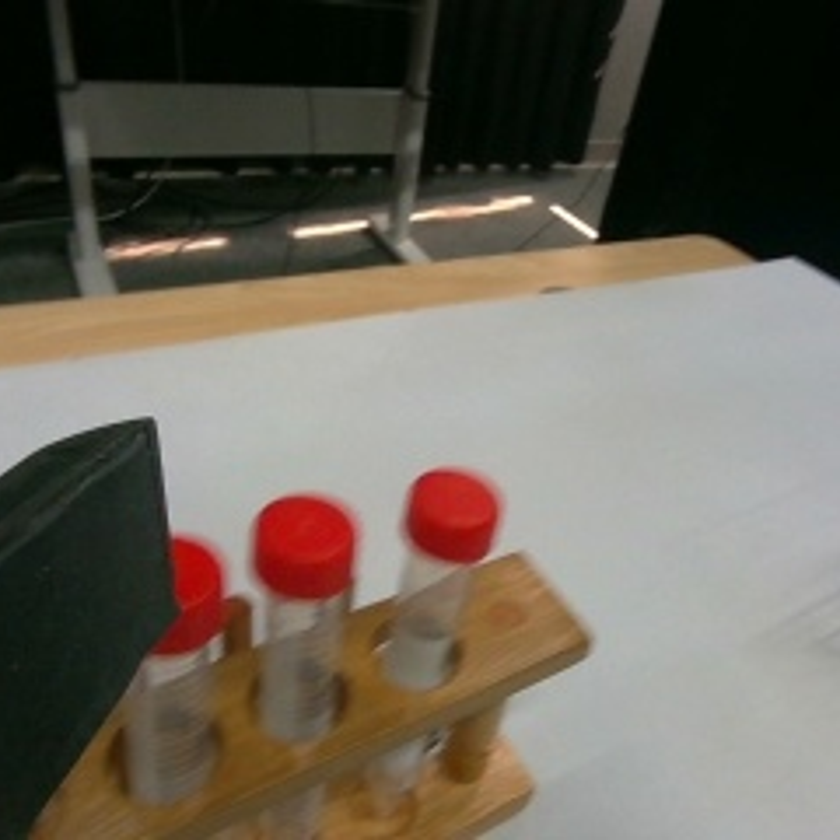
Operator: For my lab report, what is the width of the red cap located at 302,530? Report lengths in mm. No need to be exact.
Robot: 18 mm.
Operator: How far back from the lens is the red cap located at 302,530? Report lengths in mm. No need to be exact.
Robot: 149 mm.
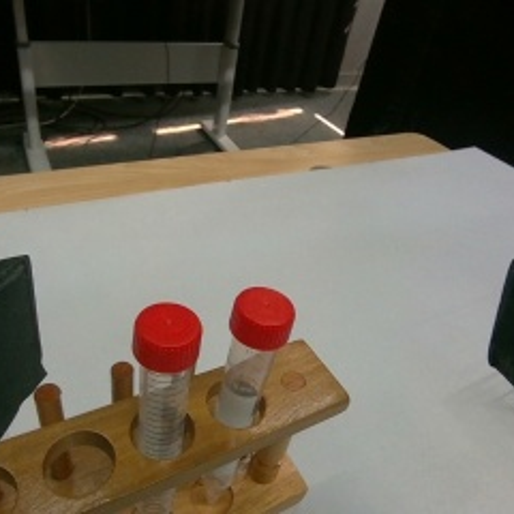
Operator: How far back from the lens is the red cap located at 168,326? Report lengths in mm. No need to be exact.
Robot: 140 mm.
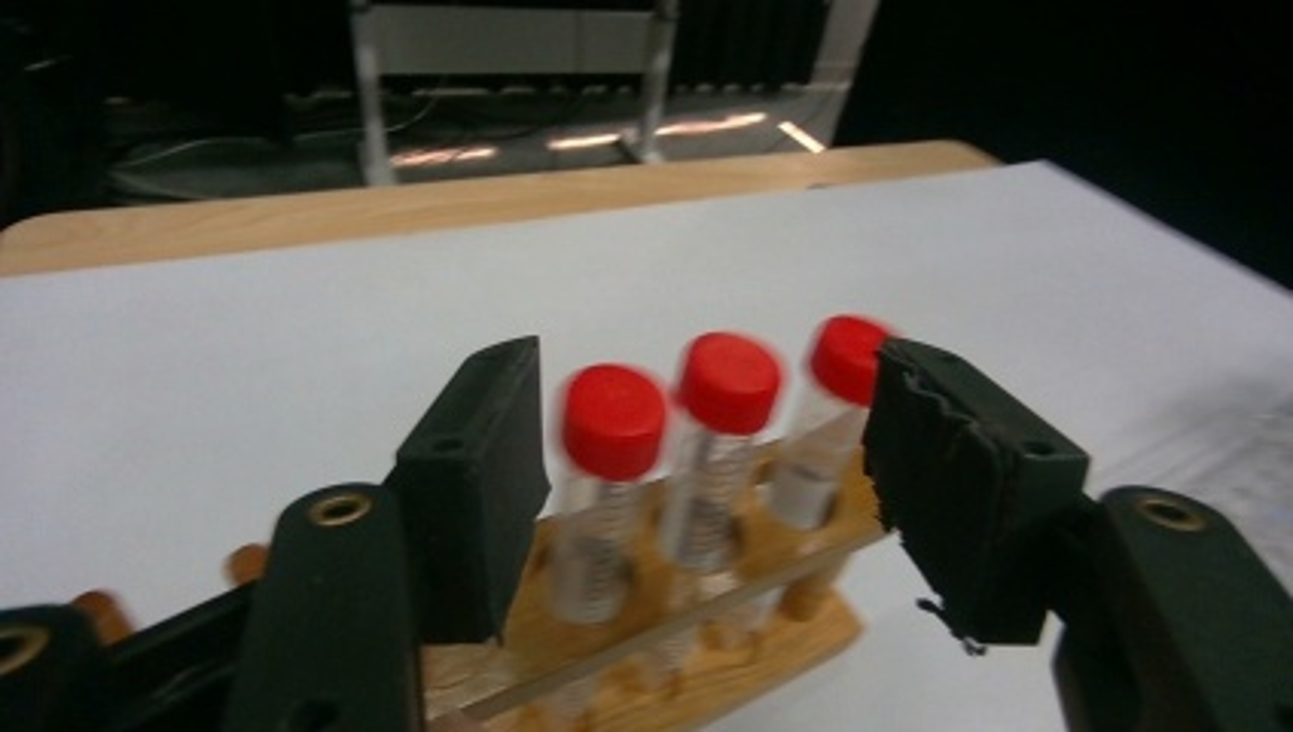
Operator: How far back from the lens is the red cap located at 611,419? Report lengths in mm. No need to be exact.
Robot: 114 mm.
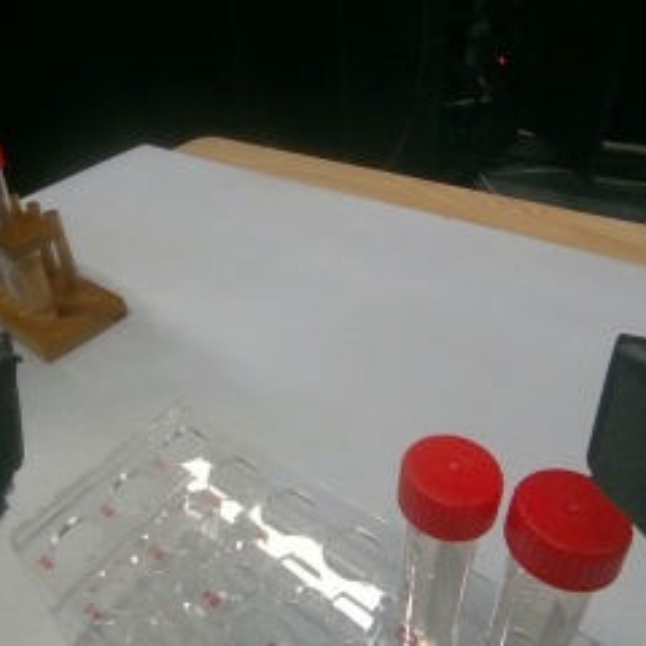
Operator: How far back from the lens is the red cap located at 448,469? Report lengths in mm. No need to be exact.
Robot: 122 mm.
